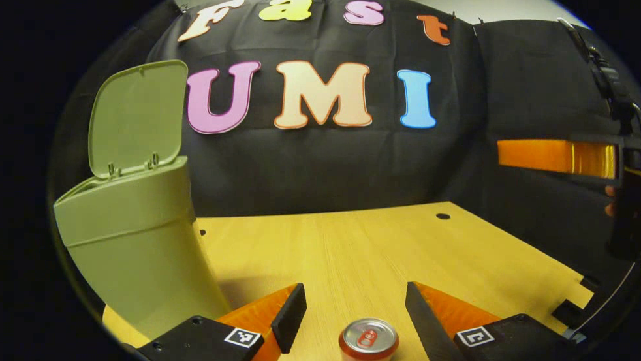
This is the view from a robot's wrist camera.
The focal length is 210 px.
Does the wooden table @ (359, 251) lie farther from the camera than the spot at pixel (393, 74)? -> No
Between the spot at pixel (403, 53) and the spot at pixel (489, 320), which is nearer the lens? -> The spot at pixel (489, 320)
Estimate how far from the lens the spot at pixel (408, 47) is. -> 634mm
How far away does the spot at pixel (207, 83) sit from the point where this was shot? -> 613mm
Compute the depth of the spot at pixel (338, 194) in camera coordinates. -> 758mm
